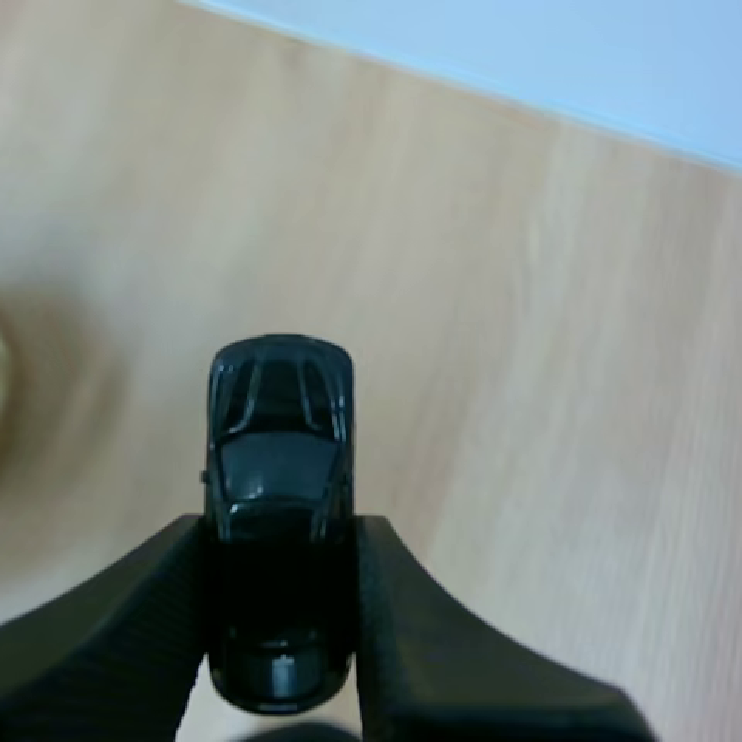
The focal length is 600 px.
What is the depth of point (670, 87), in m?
0.255
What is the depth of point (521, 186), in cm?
26.9
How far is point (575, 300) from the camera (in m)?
0.257
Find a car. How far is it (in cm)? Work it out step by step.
Position in the image: (279, 449)
Opposite edges: (277, 336), (280, 711)
Size in the image = sqrt((280 - 277)**2 + (711 - 336)**2) = 375 px
True size ~ 6.6 cm
Depth = focal length * true size / size in the image = 600 * 6.6 / 375 = 10.6 cm
